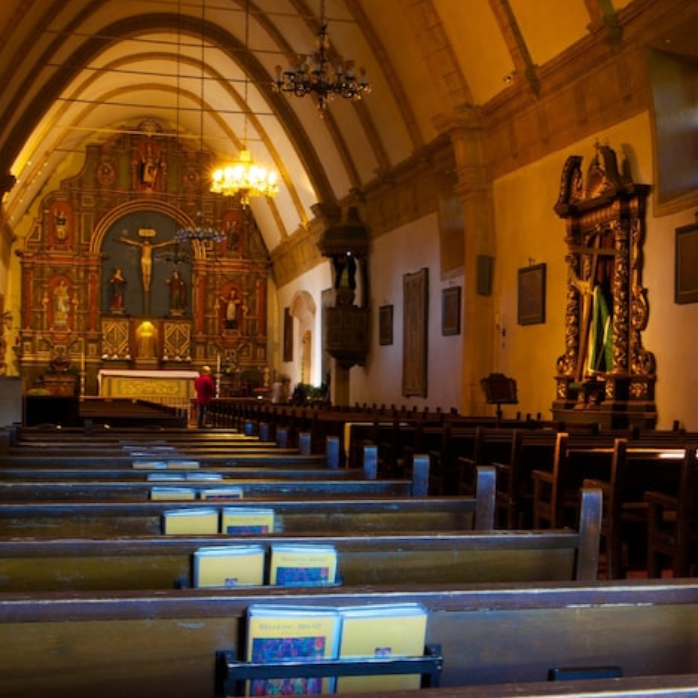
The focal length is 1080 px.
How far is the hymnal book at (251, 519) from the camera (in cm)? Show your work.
Opposite edges: (220, 521), (276, 521)
Real size ~ 15.5 cm
Size in pixels = 276 - 220 = 56 px
Depth = focal length * real size / size in pixels = 1080 * 15.5 / 56 = 298.9 cm
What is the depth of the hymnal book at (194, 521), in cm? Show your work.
Opposite edges: (161, 521), (219, 521)
Real size ~ 16.1 cm
Size in pixels = 219 - 161 = 58 px
Depth = focal length * real size / size in pixels = 1080 * 16.1 / 58 = 299.8 cm
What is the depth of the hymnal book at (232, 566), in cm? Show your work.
Opposite edges: (191, 567), (264, 566)
Real size ~ 15.3 cm
Size in pixels = sqrt((264 - 191)**2 + (567 - 566)**2) = 73 px
Depth = focal length * real size / size in pixels = 1080 * 15.3 / 73 = 226.4 cm
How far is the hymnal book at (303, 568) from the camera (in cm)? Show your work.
Opposite edges: (268, 565), (338, 565)
Real size ~ 14.6 cm
Size in pixels = 338 - 268 = 70 px
Depth = focal length * real size / size in pixels = 1080 * 14.6 / 70 = 225.3 cm
